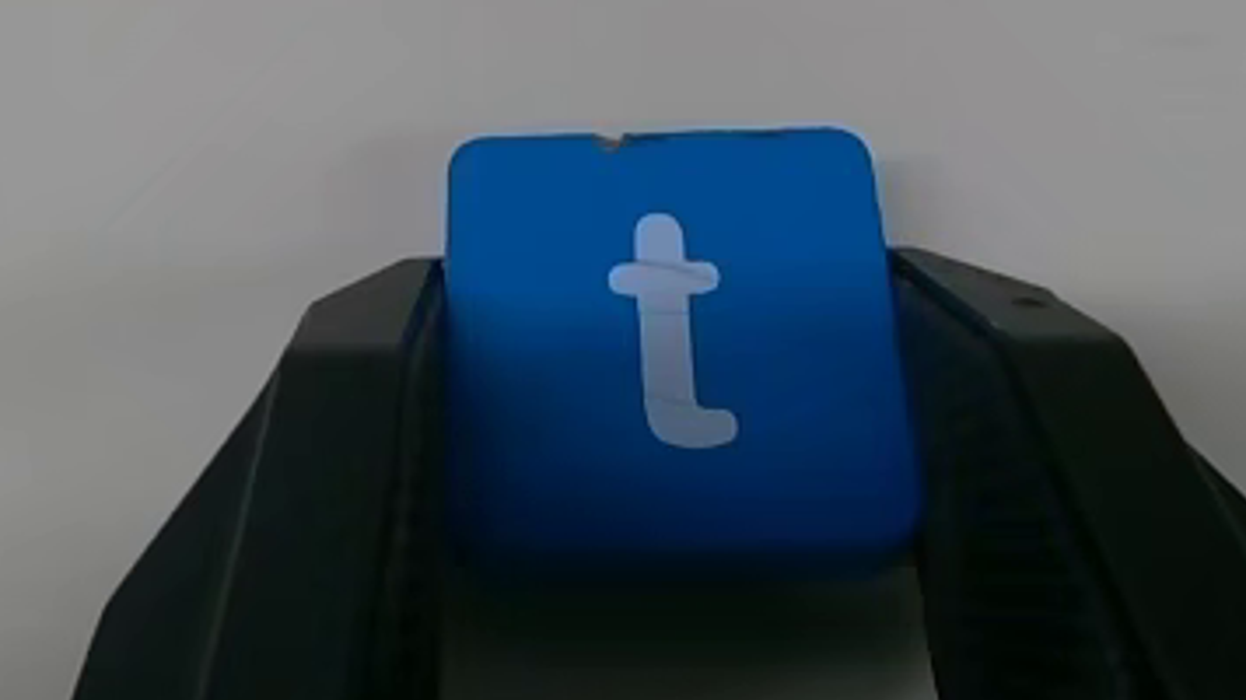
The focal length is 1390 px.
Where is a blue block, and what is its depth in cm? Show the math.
Pixel: (680, 393)
Edges: (678, 136), (685, 570)
Size in pixels = √((685 − 678)² + (570 − 136)²) = 434 px
True size ≈ 2.9 cm
Distance = focal length × true size / size in pixels = 1390 × 2.9 / 434 = 9.3 cm
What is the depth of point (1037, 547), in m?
0.068
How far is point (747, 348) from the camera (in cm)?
9.0
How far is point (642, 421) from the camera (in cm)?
8.9
